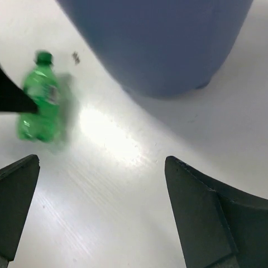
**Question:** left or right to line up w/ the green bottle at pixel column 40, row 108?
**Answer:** Compared with the jaws, the green bottle at pixel column 40, row 108 is off to the left.

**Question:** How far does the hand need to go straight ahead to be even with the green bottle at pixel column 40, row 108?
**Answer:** In the pointing direction, the distance still to close between the jaws and the green bottle at pixel column 40, row 108 is 17.3 cm.

